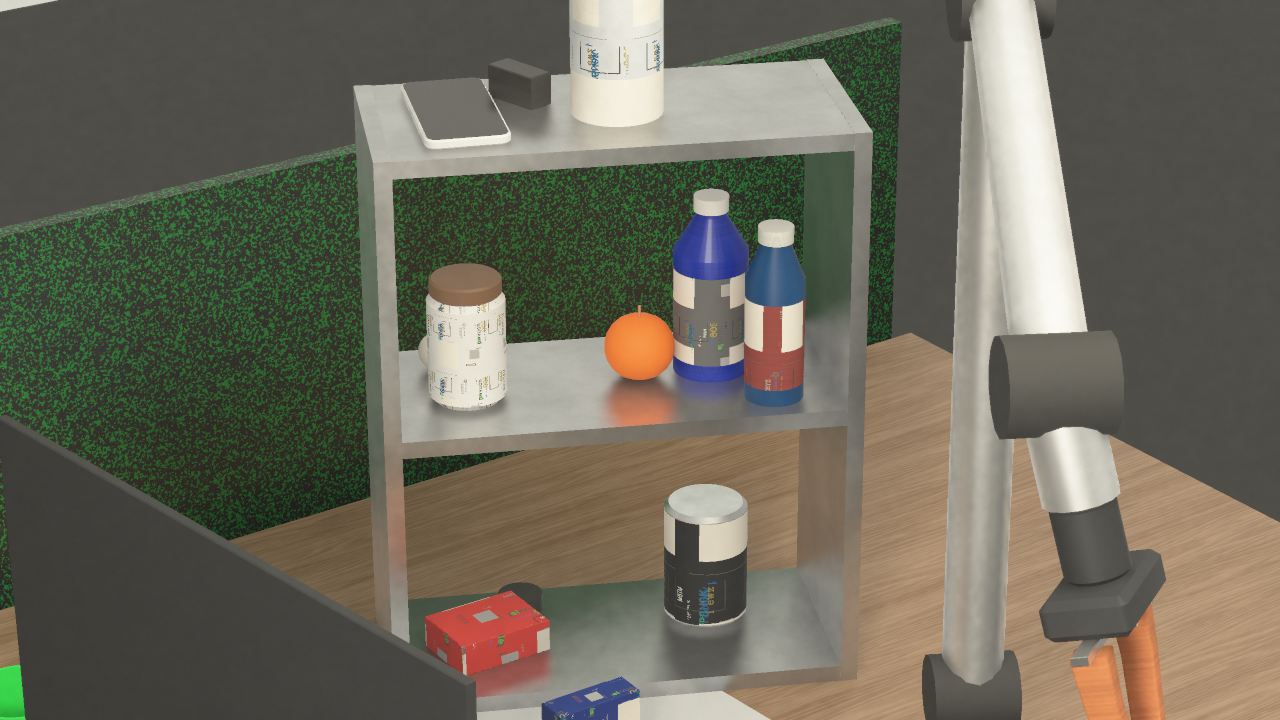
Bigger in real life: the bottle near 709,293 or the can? the bottle
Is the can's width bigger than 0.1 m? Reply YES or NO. NO
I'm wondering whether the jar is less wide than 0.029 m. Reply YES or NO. NO
